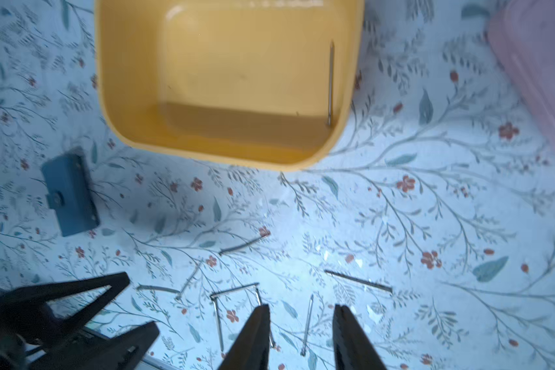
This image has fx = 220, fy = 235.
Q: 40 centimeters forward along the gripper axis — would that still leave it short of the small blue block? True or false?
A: false
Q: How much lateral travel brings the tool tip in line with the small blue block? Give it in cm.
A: It comes to 33.9 centimeters left.
